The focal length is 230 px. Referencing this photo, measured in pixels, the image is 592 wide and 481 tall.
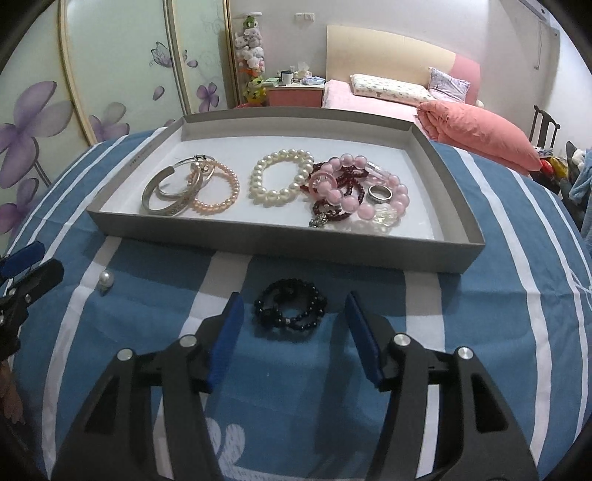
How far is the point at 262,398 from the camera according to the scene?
9.3 cm

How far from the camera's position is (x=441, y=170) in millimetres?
173

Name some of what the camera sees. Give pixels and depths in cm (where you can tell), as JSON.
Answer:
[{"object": "grey shallow box", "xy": [259, 244], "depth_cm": 13.5}, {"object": "black bead bracelet", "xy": [291, 309]}, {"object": "peach bead bracelet", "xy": [222, 189]}, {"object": "pearl earring", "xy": [106, 279], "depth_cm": 12.8}, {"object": "white pearl bracelet", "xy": [281, 178]}, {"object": "silver ring", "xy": [380, 193]}]

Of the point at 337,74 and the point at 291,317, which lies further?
the point at 337,74

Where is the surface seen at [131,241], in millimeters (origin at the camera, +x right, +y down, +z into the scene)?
(-142, 0, 160)

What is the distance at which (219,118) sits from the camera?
26.7 centimetres

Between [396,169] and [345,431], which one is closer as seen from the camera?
[345,431]

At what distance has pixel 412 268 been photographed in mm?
133

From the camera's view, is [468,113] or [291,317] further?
[468,113]

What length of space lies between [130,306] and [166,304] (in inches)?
1.27

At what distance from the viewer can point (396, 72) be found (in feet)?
4.58

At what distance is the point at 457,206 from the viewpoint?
145 millimetres

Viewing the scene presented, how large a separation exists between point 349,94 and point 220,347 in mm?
1704

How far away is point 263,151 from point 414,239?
0.19m

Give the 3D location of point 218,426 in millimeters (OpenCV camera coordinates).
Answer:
(-39, 94, 82)

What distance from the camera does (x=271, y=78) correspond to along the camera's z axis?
5.266ft

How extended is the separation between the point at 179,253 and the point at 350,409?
14.9cm

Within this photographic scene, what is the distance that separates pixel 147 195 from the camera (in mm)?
188
